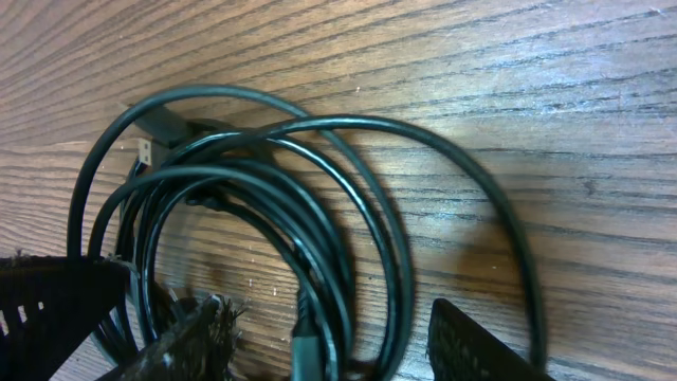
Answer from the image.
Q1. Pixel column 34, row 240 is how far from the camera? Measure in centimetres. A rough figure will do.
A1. ~22 cm

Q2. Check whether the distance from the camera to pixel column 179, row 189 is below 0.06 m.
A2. no

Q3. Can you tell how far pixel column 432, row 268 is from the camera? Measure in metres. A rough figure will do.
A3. ~0.12 m

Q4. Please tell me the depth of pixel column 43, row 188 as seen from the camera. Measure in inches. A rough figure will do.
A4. ~8 in

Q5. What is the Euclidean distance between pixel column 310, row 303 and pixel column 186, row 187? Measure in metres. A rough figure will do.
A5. ~0.07 m

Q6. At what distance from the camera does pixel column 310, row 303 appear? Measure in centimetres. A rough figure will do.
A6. ~13 cm

